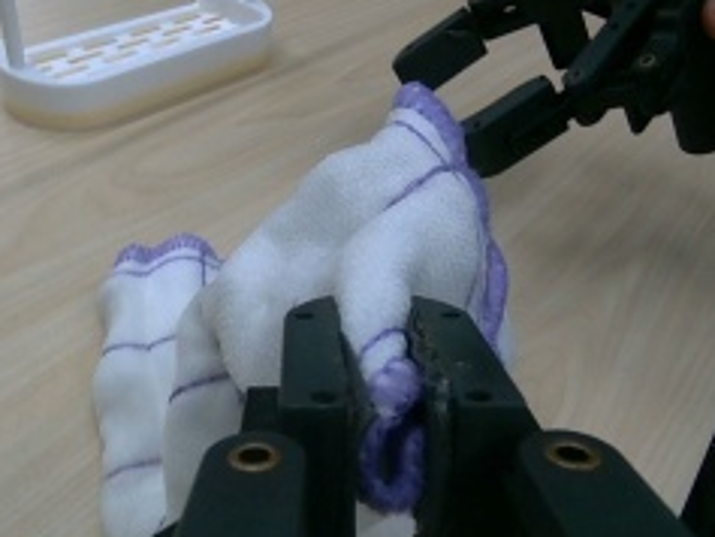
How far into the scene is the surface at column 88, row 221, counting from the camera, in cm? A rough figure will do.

around 27 cm

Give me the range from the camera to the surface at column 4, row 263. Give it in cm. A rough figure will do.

around 25 cm

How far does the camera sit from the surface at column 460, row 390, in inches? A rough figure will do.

around 3 in

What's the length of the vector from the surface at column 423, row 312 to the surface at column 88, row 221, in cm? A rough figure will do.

around 21 cm

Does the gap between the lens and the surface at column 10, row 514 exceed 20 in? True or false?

false

